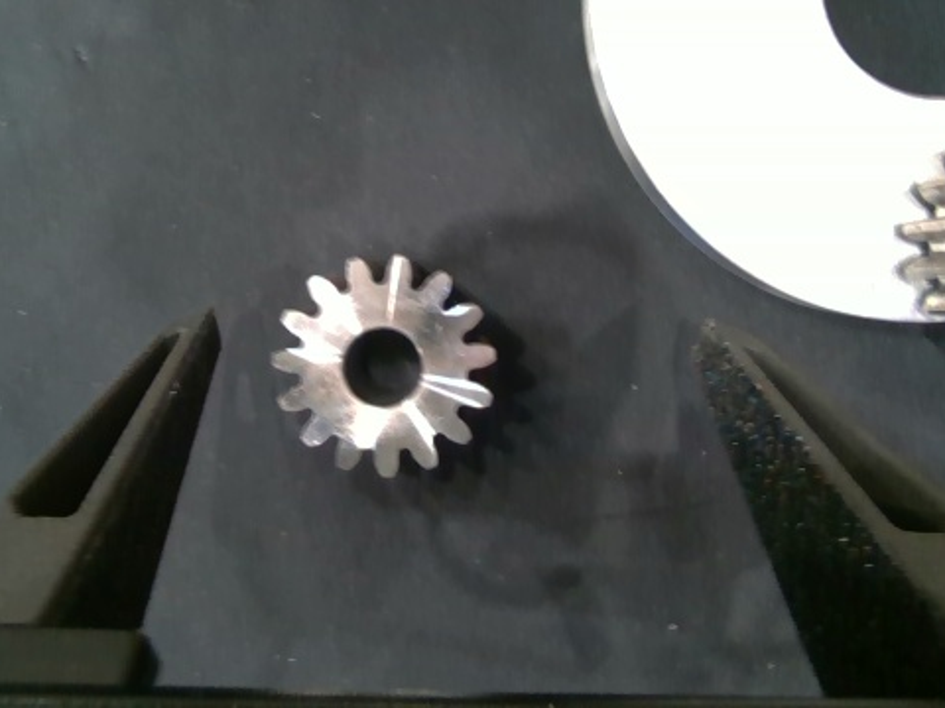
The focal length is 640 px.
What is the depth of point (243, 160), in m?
0.141
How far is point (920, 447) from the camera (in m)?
0.141
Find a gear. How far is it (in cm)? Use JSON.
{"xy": [384, 362], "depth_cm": 13.2}
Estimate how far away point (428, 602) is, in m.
0.152
